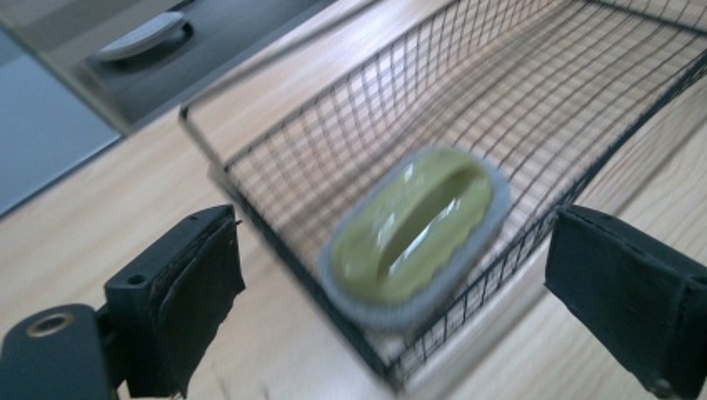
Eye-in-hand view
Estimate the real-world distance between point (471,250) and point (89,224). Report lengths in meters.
about 0.320 meters

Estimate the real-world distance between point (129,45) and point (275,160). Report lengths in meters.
about 1.593 meters

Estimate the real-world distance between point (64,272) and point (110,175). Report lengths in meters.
about 0.098 meters

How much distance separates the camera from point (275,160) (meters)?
about 0.308 meters

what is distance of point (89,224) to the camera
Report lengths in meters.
about 0.317 meters

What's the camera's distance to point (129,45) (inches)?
about 58.9 inches

